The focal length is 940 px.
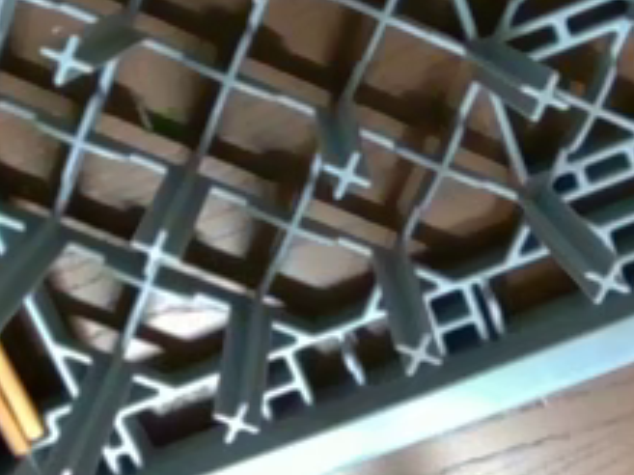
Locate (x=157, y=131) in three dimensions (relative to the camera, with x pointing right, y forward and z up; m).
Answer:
(-0.055, 0.325, 0.037)

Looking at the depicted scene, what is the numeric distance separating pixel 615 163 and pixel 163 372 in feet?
0.588

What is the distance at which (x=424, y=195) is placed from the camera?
1.064 feet

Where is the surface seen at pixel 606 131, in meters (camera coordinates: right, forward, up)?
(0.099, 0.319, 0.036)

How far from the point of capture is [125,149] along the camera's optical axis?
31.8cm

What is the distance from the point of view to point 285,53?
31.7cm

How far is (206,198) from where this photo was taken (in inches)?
12.99

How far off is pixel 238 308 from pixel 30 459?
0.095m

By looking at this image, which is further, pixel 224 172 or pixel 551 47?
pixel 224 172

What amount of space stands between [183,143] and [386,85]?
7.3cm

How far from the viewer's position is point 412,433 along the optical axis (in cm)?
33.2

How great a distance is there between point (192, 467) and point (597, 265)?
0.162 m

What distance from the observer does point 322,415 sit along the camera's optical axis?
1.111 feet

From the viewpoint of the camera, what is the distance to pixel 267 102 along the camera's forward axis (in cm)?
32.1

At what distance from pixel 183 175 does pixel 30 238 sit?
0.176ft

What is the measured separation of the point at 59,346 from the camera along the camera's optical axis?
13.29 inches

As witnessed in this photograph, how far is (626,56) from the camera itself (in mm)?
311

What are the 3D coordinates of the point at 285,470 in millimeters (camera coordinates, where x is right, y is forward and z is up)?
(-11, 337, -83)

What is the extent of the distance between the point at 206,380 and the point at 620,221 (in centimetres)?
15.7

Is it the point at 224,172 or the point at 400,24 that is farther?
the point at 224,172
